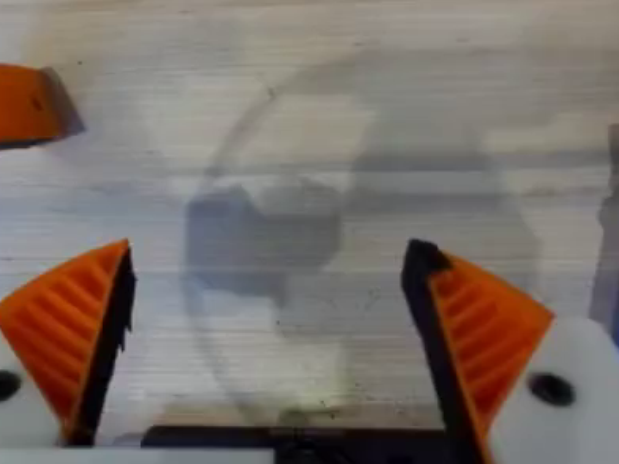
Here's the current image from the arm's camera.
depth from camera for the point at (147,128)
Use centimetres.

Approx. 31.4cm

Estimate, in the real 3D scene, the distance from the point at (210,127) to the point at (112,175). Use centimetres.

Approx. 6.3cm

How far is the point at (229,314) from where the picture was taken? Use centimetres.

Approx. 33.6cm

Using depth, how far is the point at (147,128) from the point at (27,166)? Use centimetres.

Approx. 7.3cm

Judging from the image, how far is the point at (229,314) from the point at (130,185)? Use centimetres.

Approx. 9.4cm

